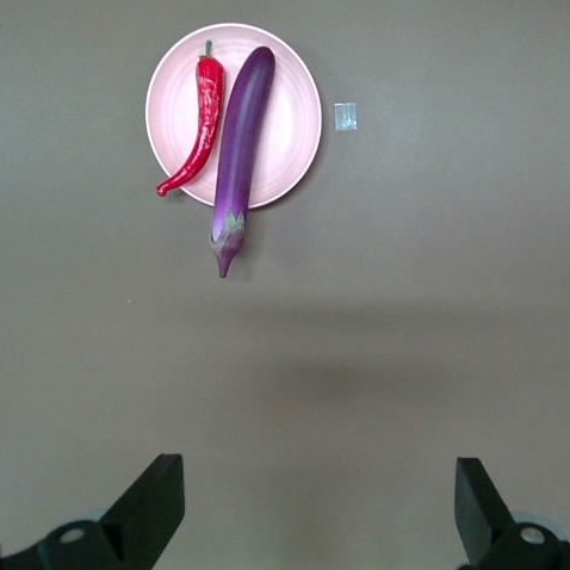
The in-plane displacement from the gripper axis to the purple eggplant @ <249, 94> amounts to 0.10 m to the left and 0.24 m up.
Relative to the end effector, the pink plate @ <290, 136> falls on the left.
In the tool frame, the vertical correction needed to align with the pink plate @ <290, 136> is 0.21 m up.
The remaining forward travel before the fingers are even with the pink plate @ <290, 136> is 0.38 m.
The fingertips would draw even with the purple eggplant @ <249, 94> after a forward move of 0.35 m.
